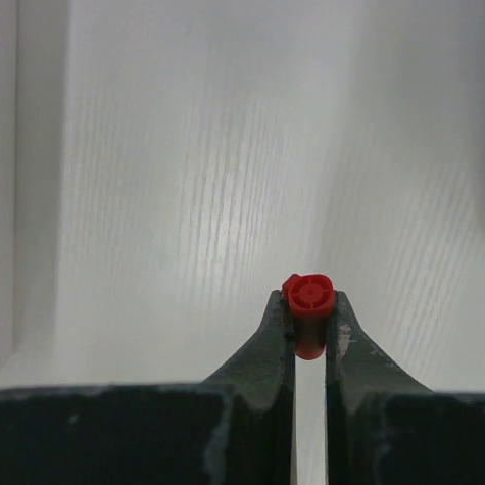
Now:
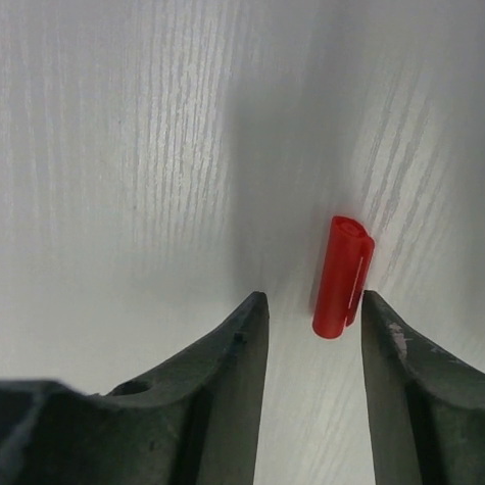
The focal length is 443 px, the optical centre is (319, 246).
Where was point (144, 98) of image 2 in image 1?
[271, 35]
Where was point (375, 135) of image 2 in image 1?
[415, 56]
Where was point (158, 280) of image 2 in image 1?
[267, 166]
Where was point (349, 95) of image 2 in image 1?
[398, 30]
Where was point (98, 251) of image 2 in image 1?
[229, 143]
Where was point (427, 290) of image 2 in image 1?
[457, 176]
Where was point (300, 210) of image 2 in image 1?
[366, 111]
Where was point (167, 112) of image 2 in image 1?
[284, 44]
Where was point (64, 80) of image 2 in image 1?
[225, 25]
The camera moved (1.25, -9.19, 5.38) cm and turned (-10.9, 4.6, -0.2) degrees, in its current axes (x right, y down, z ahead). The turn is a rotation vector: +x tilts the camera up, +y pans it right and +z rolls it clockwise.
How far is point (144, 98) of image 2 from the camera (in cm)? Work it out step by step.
In image 1: (271, 35)
Lens distortion: small
With the camera's turn undone = (271, 35) rotated by (10.9, -4.6, 0.2) degrees = (227, -84)
Disparity in y = -84 - 98 = -182 px
Pixels from centre = -84 - 246 = -330 px
Depth = (focal length × move down - pixels from centre × move ahead) / disparity = (443 × (-9.19) - (-330) × 5.38) / (-182) = (-4071.17 - (-1775.4)) / (-182) = -2295.77 / (-182) = 12.6 cm
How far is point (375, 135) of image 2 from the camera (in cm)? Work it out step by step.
In image 1: (415, 56)
Lens distortion: small
With the camera's turn undone = (415, 56) rotated by (10.9, -4.6, 0.2) degrees = (387, -50)
Disparity in y = -50 - 135 = -185 px
Pixels from centre = -50 - 246 = -296 px
Depth = (focal length × move down - pixels from centre × move ahead) / disparity = (443 × (-9.19) - (-296) × 5.38) / (-185) = (-4071.17 - (-1592.48)) / (-185) = -2478.69 / (-185) = 13.4 cm
